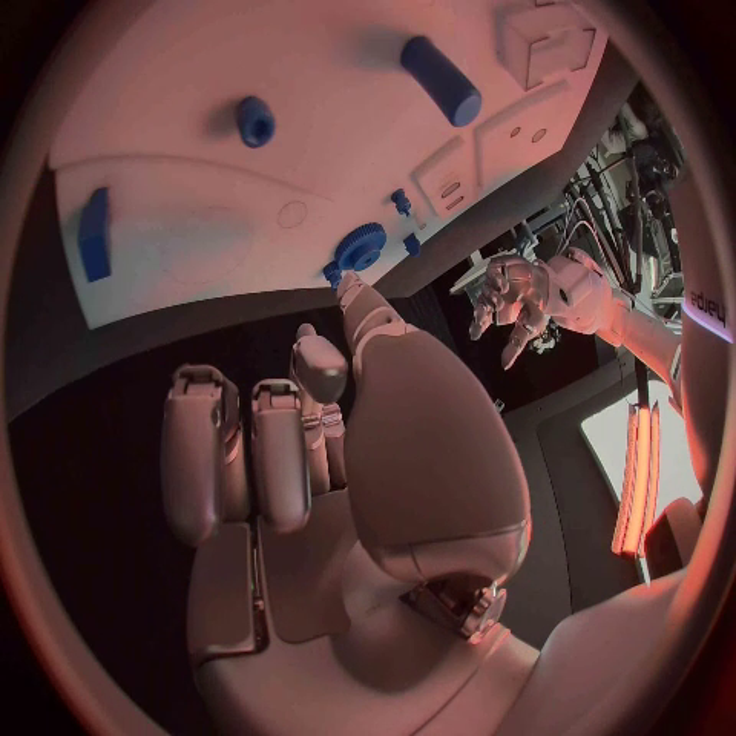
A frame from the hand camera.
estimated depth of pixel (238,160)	69 millimetres
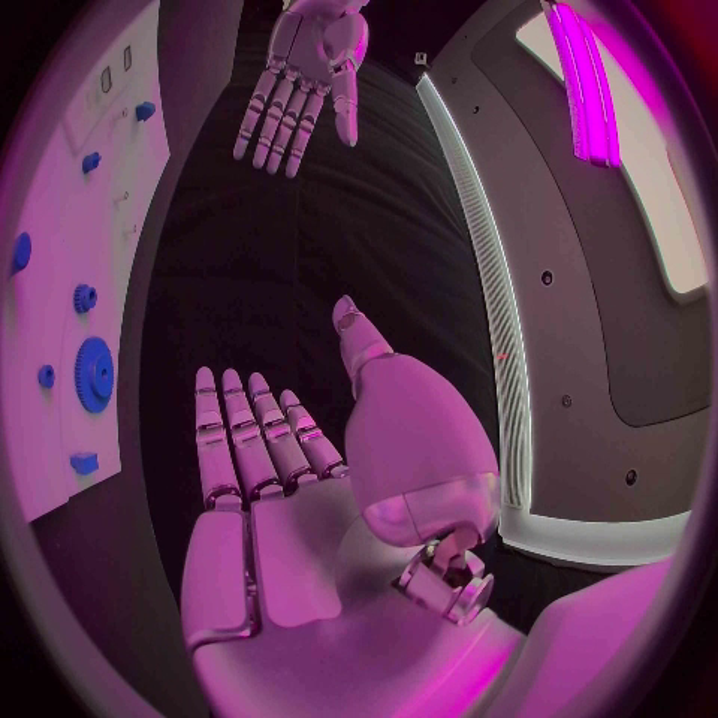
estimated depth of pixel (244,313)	487 millimetres
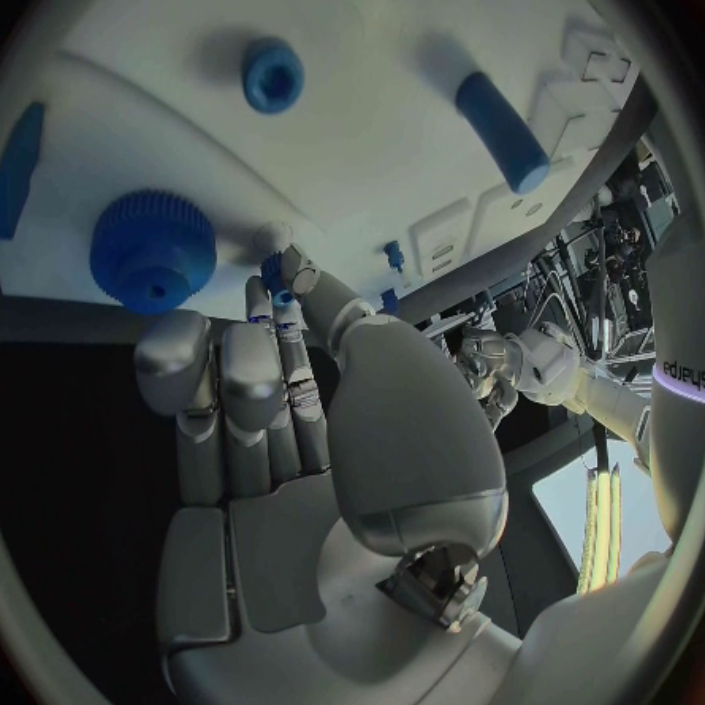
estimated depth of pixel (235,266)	115 millimetres
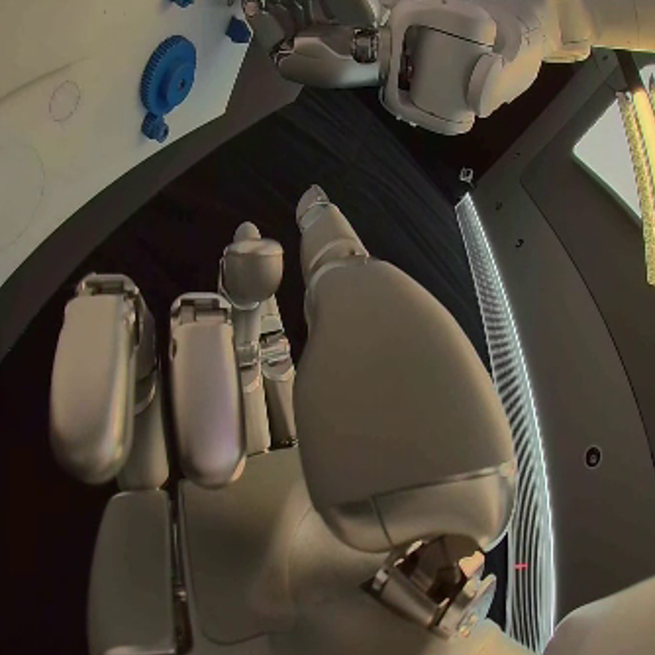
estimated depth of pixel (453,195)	2693 millimetres
